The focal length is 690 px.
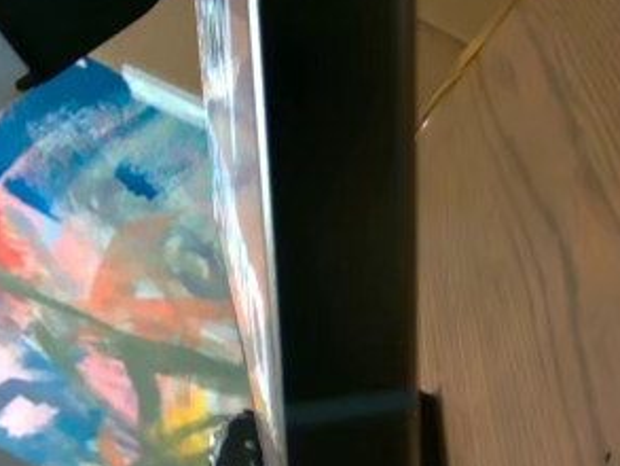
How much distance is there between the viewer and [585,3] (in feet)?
1.870

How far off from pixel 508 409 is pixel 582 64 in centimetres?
27.0

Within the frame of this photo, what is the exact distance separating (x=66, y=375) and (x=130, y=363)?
0.129 metres

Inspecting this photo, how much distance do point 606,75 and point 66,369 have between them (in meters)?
0.975

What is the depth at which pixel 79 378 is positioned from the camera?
3.838ft

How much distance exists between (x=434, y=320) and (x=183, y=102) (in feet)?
1.383

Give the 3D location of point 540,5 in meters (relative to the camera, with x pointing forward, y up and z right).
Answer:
(0.643, 0.212, 0.214)

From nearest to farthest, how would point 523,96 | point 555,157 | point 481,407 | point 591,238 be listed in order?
1. point 591,238
2. point 481,407
3. point 555,157
4. point 523,96

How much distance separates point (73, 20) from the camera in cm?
18.9

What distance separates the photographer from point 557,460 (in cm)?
39.3

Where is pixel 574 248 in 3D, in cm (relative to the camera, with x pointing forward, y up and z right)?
(45.3, -1.0, 17.1)

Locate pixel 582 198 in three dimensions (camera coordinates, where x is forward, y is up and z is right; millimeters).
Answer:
(468, 24, 182)

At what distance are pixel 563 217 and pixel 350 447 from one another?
458 mm

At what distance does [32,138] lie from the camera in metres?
0.877

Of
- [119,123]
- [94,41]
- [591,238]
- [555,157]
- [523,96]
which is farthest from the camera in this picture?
[119,123]

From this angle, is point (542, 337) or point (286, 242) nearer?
point (286, 242)

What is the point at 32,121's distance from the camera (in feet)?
2.825

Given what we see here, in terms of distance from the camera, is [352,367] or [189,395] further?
[189,395]

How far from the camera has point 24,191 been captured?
93.2cm

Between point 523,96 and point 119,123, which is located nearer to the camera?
point 523,96

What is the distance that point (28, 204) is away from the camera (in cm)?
94.4

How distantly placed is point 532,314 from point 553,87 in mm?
201

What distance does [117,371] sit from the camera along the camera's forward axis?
45.49 inches
